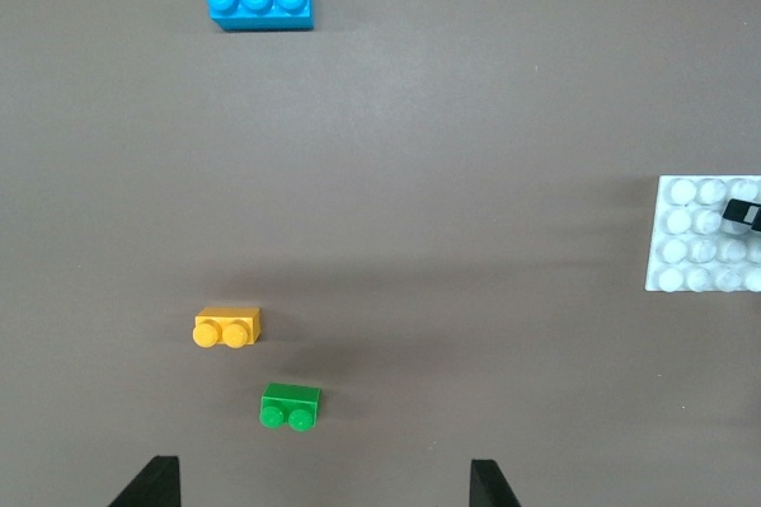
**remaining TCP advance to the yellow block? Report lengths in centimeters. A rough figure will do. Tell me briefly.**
35 cm along the approach axis.

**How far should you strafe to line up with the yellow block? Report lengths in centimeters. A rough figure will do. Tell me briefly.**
For the yellow block: 12 cm to the left.

